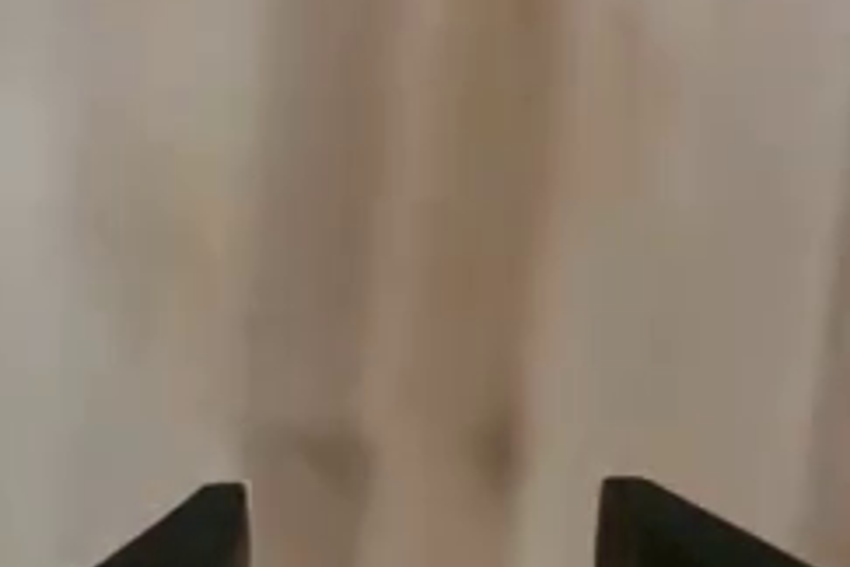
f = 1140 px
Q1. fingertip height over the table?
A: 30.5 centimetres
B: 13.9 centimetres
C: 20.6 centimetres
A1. C

